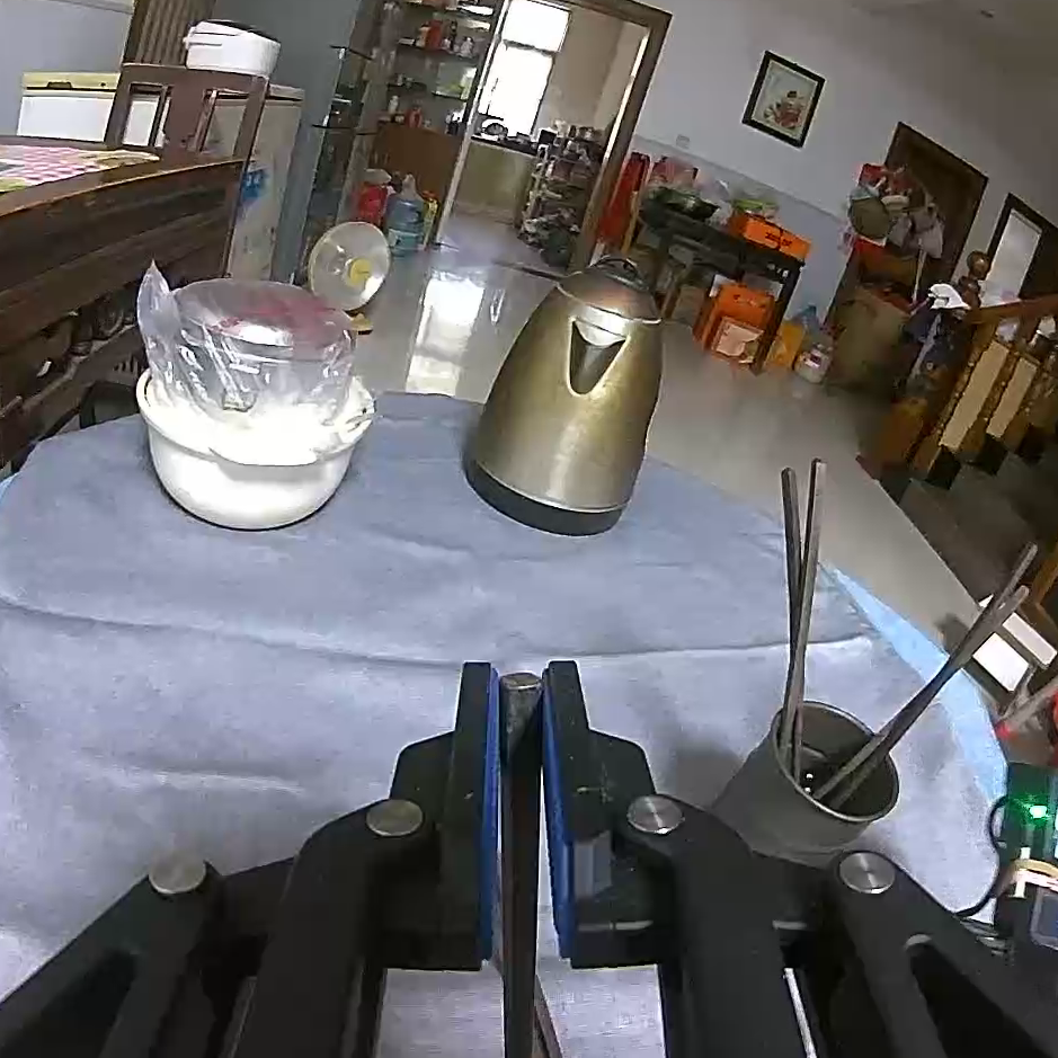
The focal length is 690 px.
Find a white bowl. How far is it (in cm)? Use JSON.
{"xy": [250, 474], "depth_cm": 44.2}
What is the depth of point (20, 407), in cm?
48.5
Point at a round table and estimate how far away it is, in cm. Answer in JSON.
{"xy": [115, 632], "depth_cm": 36.2}
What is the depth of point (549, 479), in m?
0.58
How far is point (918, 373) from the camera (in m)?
2.85
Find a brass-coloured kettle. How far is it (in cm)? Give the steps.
Pixel: (571, 396)
Edge pixels: (520, 523), (640, 279)
Size in the image = sqrt((640 - 520)**2 + (523 - 279)**2) = 272 px
Real size ~ 23.2 cm
Depth = focal length * real size / size in the image = 690 * 23.2 / 272 = 58.9 cm
